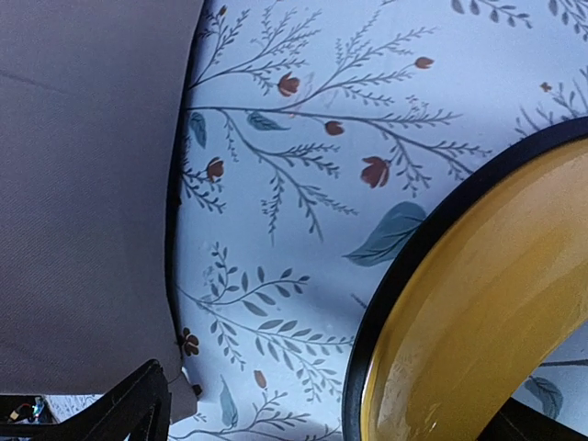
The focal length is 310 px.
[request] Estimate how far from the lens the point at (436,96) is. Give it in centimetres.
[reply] 10.0 centimetres
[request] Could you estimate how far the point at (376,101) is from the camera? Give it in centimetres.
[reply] 11.1 centimetres
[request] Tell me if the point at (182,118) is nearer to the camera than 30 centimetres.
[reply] Yes
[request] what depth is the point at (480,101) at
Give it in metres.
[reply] 0.093 metres
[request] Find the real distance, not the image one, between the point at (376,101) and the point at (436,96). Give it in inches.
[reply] 0.9 inches
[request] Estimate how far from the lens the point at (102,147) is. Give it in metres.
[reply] 0.118 metres
